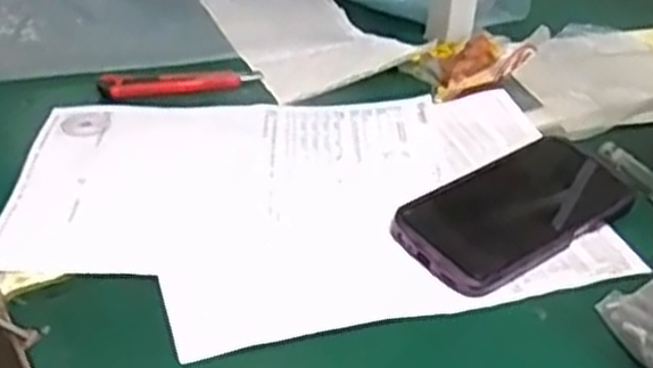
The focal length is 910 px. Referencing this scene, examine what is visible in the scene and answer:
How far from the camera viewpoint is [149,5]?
2.868ft

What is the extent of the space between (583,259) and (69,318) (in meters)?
0.314

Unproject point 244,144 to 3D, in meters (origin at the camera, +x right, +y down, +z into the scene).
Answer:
(-0.060, -0.029, 0.667)

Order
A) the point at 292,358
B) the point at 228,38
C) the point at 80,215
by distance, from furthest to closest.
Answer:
the point at 228,38
the point at 80,215
the point at 292,358

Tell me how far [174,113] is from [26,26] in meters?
0.232

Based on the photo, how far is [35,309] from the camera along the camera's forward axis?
0.516 m

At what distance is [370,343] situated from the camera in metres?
0.507

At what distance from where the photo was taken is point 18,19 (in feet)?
2.805

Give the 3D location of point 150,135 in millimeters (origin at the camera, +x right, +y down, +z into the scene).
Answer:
(-132, -37, 680)

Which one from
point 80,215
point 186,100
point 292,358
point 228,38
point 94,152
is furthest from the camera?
point 228,38

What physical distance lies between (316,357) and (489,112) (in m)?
0.285

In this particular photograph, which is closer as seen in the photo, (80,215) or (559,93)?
(80,215)

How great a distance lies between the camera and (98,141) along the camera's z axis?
673mm

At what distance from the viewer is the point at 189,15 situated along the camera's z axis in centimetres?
85.5

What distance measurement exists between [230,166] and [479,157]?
6.87 inches

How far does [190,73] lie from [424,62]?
0.198 metres

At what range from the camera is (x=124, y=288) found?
0.532 metres

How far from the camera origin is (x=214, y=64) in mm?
781

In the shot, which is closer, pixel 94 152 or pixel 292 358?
pixel 292 358

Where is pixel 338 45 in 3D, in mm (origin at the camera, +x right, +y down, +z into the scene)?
(11, -124, 823)

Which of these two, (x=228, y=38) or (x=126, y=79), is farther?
(x=228, y=38)

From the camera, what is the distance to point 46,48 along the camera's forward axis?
802 mm

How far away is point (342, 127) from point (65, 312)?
0.269 meters
